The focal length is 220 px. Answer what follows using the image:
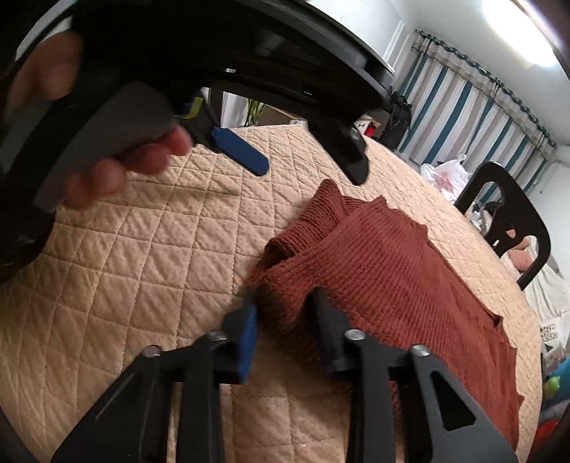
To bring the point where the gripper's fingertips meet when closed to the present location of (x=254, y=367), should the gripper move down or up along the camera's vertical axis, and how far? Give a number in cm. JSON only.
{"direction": "down", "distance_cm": 2.7}

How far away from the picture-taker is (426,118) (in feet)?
9.020

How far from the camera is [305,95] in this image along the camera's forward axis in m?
0.066

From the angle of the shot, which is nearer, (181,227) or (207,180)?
(181,227)

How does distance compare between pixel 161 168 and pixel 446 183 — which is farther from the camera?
pixel 446 183

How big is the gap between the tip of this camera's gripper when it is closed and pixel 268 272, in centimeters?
3.2

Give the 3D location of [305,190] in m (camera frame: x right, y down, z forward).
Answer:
(0.020, -0.044, 0.199)

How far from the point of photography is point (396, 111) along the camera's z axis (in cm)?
277.2

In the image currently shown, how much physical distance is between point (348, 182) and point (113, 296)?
0.799 feet

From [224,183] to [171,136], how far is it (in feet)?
0.281

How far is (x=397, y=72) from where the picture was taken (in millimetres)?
2640

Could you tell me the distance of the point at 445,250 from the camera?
0.729 feet

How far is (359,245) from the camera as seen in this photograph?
0.471ft

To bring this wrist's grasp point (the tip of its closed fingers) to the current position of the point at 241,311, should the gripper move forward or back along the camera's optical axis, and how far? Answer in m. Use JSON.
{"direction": "back", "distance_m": 0.038}

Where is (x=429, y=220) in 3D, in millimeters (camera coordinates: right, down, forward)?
(205, -25, 258)

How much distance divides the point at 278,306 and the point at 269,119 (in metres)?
1.709

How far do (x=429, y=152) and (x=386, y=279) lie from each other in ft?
13.312

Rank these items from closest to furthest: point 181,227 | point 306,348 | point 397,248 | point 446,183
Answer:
point 306,348, point 181,227, point 397,248, point 446,183

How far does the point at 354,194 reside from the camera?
224mm

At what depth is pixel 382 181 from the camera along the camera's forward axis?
0.281 m

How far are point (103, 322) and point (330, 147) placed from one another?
0.477ft

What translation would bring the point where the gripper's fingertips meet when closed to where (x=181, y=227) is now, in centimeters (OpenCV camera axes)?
(-6.8, -4.4, 0.4)

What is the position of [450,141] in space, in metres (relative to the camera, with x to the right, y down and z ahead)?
(2.832, -1.629, 2.634)

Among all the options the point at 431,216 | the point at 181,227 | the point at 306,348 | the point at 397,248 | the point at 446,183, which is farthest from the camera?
the point at 446,183

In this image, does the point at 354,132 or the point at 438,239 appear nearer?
the point at 354,132

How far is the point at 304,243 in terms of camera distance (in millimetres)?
131

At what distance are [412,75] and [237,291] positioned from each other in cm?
437.2
